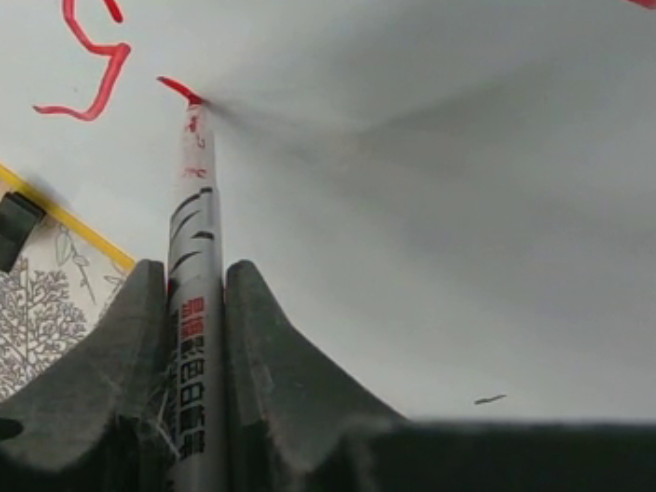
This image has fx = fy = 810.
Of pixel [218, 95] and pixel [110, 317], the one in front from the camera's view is pixel [110, 317].
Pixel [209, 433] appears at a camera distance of 10.6 centimetres.
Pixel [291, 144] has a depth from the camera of 18.8 centimetres.
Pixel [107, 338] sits 10.0 centimetres from the camera.
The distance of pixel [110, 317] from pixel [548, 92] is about 9.0 centimetres.
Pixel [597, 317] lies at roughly 18.8 centimetres from the camera.
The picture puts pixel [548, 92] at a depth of 15.1 centimetres.
